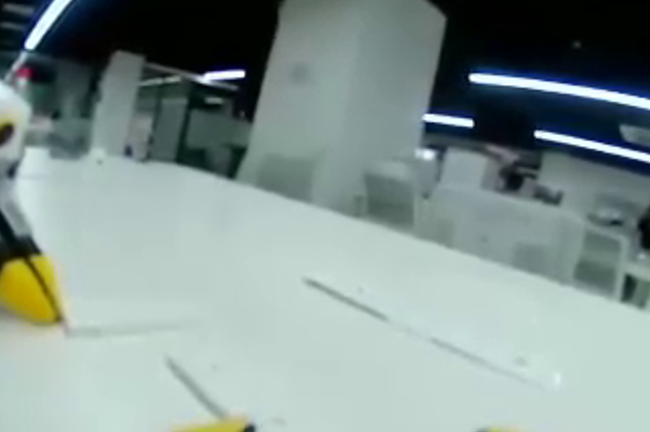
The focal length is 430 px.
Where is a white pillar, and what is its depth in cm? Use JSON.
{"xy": [357, 41], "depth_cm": 294.3}
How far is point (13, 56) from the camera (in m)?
3.709
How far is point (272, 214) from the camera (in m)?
0.846
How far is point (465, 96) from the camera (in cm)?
467.0
